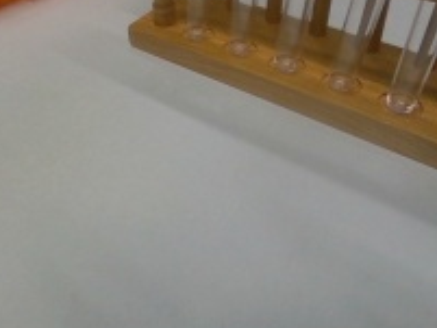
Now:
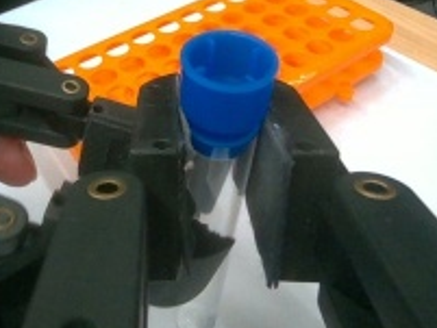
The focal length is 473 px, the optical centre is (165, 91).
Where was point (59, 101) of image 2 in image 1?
out of view
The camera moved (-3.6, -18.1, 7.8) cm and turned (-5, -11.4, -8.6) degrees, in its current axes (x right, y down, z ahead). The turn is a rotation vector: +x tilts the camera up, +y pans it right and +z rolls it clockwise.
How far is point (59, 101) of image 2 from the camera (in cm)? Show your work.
Match in image 1: out of view, so can't triangulate
Depth by eye: about 12.1 cm
